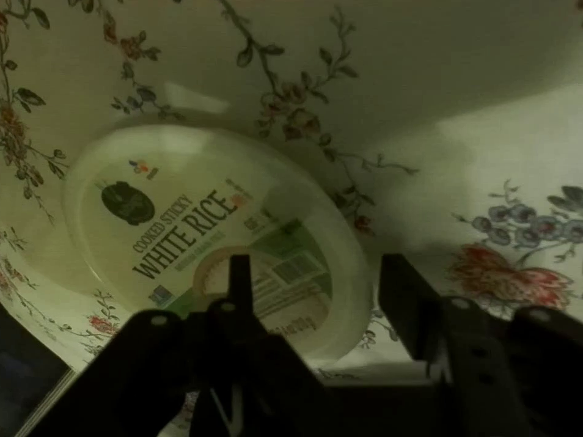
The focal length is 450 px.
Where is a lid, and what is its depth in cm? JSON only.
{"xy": [185, 196], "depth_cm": 17.4}
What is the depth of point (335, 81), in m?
0.137
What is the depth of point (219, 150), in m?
0.154
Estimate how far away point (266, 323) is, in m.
0.203
